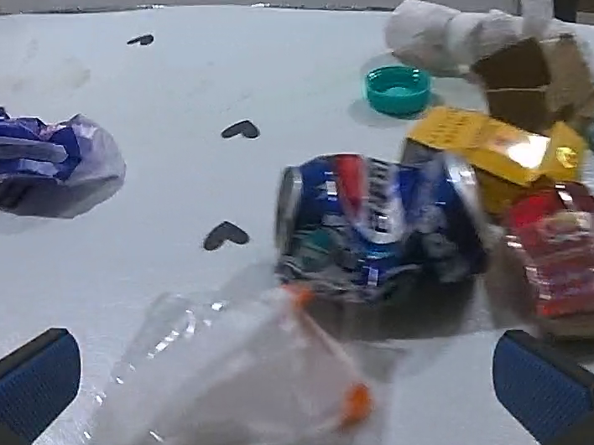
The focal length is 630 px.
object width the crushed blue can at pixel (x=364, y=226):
10 cm
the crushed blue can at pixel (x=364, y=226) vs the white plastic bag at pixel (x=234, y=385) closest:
The white plastic bag
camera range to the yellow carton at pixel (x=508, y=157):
34 cm
